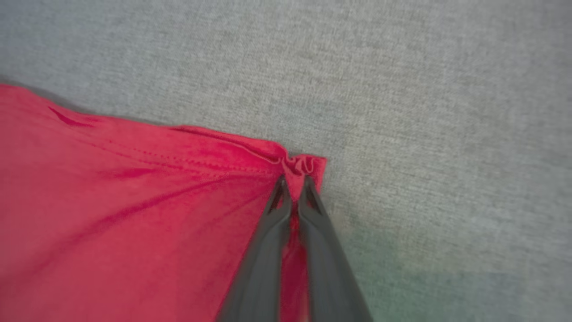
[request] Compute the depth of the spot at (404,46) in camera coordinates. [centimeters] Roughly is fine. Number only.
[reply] 10
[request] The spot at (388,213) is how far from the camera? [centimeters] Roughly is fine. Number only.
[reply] 10
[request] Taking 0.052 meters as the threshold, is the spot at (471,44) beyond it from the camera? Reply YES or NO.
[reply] YES.
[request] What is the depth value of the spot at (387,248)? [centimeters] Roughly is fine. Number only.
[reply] 10
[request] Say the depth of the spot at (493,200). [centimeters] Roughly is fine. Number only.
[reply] 9
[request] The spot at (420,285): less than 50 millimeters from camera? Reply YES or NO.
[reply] NO.
